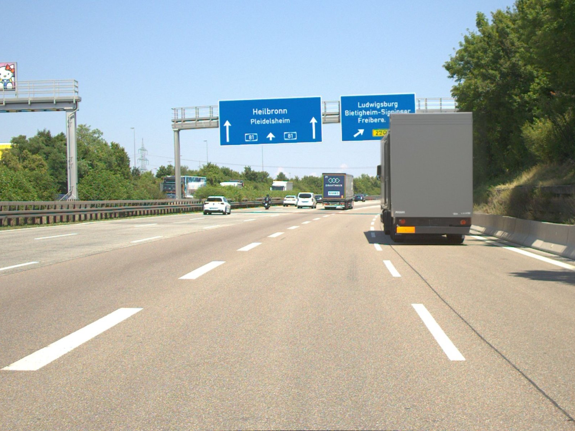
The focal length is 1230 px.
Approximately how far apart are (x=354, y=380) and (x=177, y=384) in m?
1.52

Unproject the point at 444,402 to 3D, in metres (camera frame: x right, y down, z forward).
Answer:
(1.19, 1.41, 9.35)

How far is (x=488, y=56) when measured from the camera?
63101 millimetres

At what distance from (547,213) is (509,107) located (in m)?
20.4

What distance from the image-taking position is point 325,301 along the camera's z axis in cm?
1803

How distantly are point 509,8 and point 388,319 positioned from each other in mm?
51643

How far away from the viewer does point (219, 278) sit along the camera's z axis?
74.6ft

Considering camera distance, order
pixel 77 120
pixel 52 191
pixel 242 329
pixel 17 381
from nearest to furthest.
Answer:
pixel 17 381
pixel 242 329
pixel 52 191
pixel 77 120

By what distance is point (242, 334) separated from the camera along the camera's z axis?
45.5ft

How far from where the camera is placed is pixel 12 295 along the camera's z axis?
18597 millimetres

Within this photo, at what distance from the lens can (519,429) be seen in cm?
824

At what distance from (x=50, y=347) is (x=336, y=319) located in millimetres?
4329

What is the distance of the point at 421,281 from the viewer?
22.4 m

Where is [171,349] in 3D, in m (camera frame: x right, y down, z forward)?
(-1.16, 1.34, 12.43)

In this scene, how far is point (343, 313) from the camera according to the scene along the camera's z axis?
16.5 meters

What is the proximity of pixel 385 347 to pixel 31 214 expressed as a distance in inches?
1746

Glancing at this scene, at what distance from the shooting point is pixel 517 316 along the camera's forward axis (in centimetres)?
1589

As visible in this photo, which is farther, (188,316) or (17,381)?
(188,316)

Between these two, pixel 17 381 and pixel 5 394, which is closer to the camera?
pixel 5 394

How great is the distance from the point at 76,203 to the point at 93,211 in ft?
3.40

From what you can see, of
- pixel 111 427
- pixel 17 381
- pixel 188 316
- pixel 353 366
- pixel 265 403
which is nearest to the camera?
pixel 111 427

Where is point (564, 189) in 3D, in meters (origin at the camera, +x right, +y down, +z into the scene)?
(9.59, -0.91, 42.47)

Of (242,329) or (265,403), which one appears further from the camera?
(242,329)
